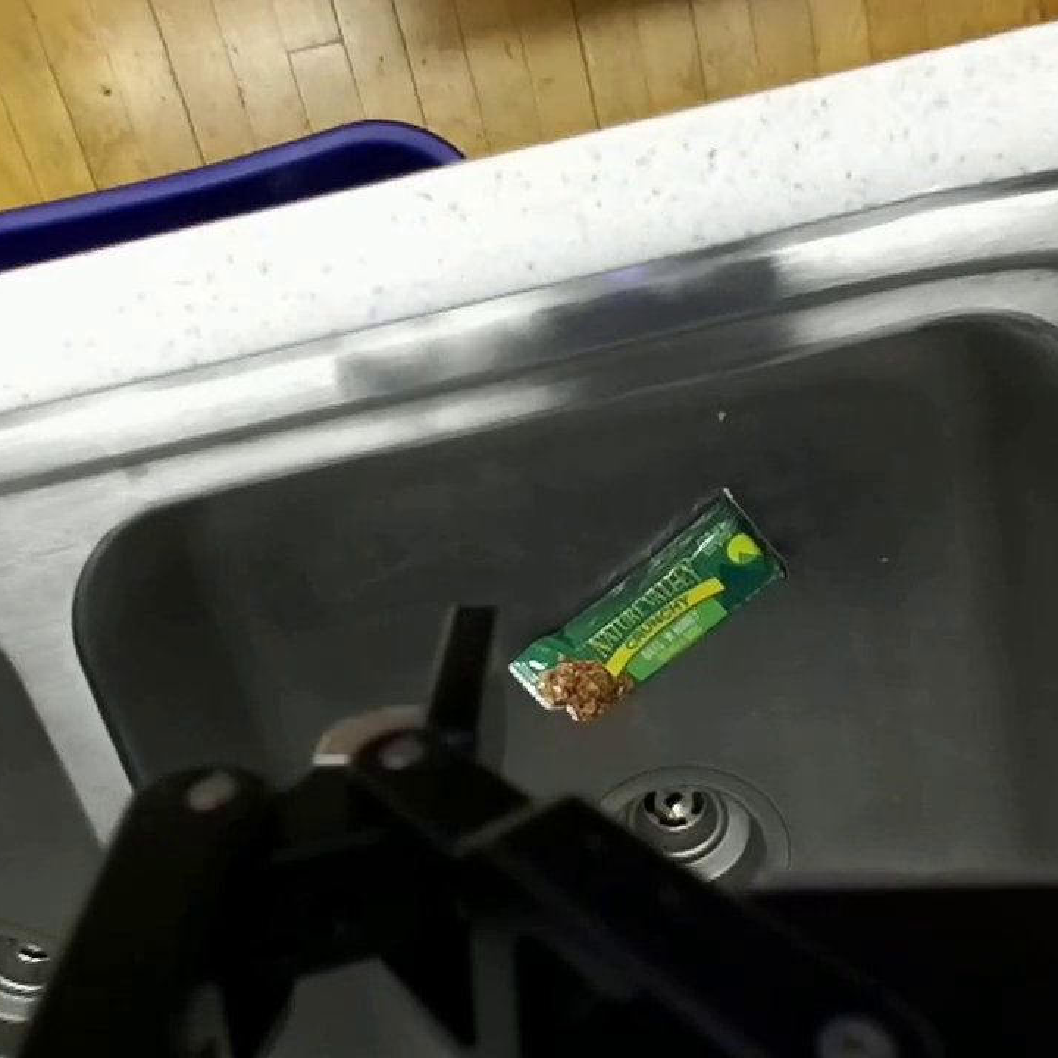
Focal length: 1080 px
Is the width of the green packet seen at (582, 666) above 3 centimetres? Yes
Report the longest visible dimension of the green packet seen at (582, 666). About 12.6 centimetres
